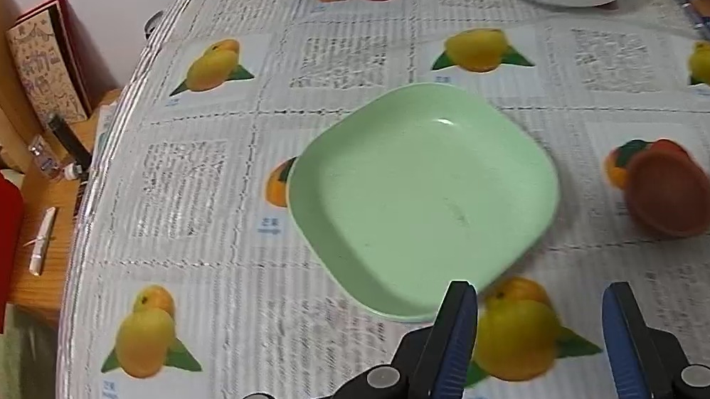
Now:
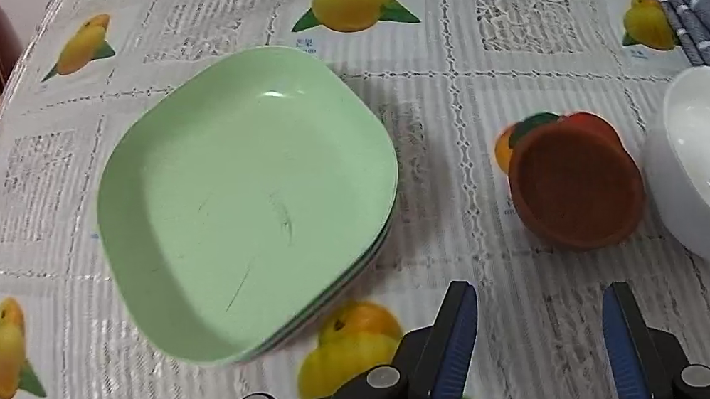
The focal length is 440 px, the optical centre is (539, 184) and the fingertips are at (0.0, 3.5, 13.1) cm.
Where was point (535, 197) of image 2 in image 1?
[643, 202]
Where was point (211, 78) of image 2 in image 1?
[382, 106]
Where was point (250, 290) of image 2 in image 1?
[436, 270]
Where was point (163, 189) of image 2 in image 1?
[341, 193]
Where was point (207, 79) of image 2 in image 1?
[379, 106]
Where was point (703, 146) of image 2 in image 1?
out of view
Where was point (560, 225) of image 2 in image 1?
[662, 222]
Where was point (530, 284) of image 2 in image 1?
[638, 265]
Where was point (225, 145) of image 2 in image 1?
[399, 159]
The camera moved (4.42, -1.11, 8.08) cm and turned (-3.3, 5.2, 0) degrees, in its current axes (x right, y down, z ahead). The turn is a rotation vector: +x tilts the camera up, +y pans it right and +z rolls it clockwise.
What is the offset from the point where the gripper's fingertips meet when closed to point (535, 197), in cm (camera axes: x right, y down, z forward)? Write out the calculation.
Same point in image 1: (643, 202)
Lens distortion: small
With the camera's turn undone = (643, 202) rotated by (3.3, -5.2, 0) degrees = (602, 177)
Shift in x = 602 − 535 = 67 px
Pixels from centre = 602 − 539 = 63 px
Depth = (focal length × move right − pixels from centre × move ahead) / shift = (440 × 4.42 − 63 × 8.08) / 67 = (1944.8 − 509.04) / 67 = 1435.76 / 67 = 21.4 cm
Right of the camera = (x − centre x) × depth / focal length = (535 − 539) × 21.4 / 440 = -0.2 cm
Down from the camera = (y − centre y) × depth / focal length = (197 − 184) × 21.4 / 440 = 0.6 cm
Offset = (right, down, depth) − fingertips = (-0.2, 0.6, 21.4) − (0.0, 3.5, 13.1) = (-0.2, -2.9, 8.3) cm
Between the fingers? no
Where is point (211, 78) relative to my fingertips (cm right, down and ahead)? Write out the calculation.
Same point in image 1: (382, 106)
Lens distortion: too large to triangulate
Depth ≈ 17.6 cm
Right of the camera ≈ -17.0 cm
Down from the camera ≈ -5.5 cm
Offset = (right, down, depth) − fingertips = (-17.0, -5.5, 17.6) − (0.0, 3.5, 13.1) = (-17.0, -9.0, 4.5) cm
Between the fingers? no
